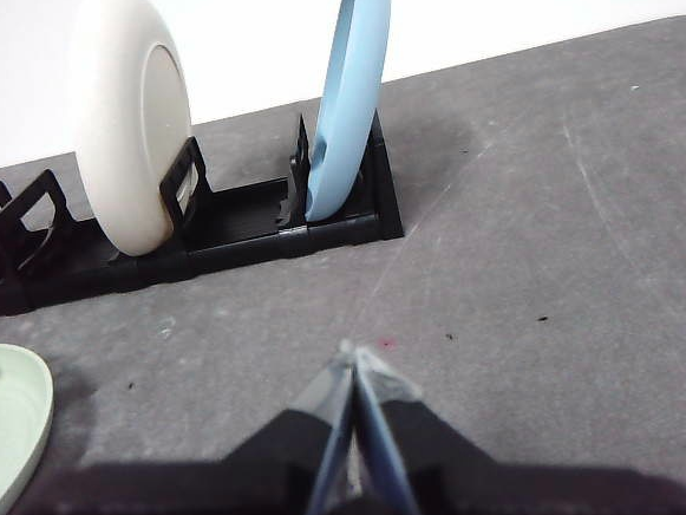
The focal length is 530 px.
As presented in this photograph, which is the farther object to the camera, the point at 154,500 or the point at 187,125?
the point at 187,125

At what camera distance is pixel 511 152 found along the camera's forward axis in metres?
0.470

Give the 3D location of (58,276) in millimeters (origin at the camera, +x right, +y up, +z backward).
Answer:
(-215, -15, -411)

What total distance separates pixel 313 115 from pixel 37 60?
365 mm

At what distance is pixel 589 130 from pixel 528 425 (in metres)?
0.328

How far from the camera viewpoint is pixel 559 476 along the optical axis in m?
0.057

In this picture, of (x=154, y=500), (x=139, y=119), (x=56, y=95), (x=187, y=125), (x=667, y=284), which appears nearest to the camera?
(x=154, y=500)

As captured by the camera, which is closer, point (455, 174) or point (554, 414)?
point (554, 414)

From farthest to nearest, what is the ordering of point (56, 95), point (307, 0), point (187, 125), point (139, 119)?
point (56, 95), point (307, 0), point (187, 125), point (139, 119)

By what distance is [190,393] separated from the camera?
1.002 feet

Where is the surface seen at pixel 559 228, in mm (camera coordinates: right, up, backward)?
(147, 20, -360)

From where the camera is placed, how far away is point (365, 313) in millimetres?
329

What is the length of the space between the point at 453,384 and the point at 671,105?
1.232 ft

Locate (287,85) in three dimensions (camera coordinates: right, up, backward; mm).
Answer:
(-75, 235, -729)

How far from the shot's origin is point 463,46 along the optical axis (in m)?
0.708

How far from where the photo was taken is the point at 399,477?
78mm

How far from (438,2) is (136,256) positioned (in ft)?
1.661

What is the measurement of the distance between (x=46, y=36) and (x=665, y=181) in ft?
2.344

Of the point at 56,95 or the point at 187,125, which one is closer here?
the point at 187,125

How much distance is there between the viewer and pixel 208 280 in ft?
1.310

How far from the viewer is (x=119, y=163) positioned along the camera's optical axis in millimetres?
329

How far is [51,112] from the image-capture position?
735mm

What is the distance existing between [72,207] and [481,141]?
434 millimetres
